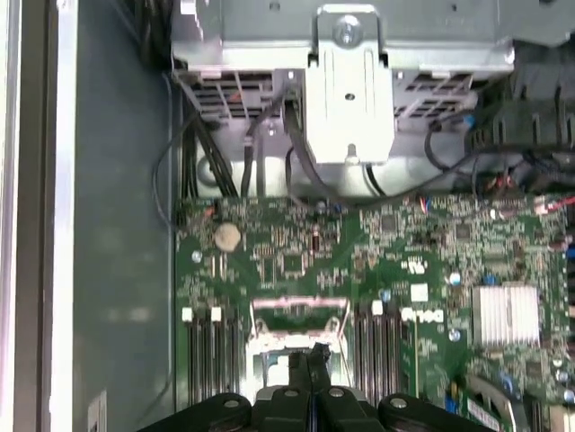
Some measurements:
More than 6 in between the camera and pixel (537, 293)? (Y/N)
Y.
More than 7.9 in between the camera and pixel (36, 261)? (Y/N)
N.
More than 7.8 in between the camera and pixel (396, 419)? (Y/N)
N.
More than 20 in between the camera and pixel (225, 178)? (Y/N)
N.
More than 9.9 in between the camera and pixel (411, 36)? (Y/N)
N.
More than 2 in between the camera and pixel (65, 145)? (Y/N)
Y.
